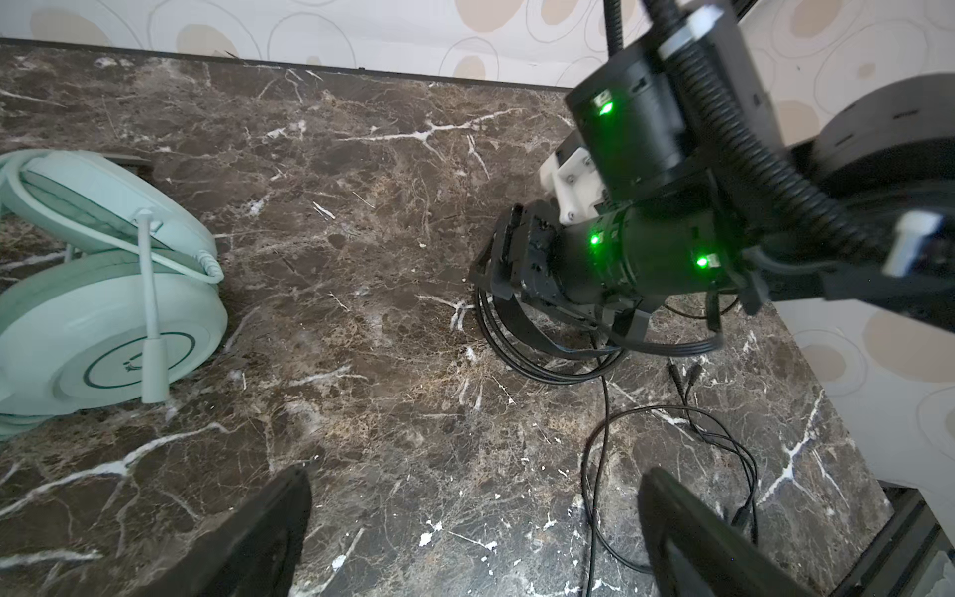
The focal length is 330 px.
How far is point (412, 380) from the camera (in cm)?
30.7
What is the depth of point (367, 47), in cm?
44.3
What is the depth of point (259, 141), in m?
0.346
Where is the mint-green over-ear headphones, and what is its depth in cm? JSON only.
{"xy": [114, 322], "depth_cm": 17.5}
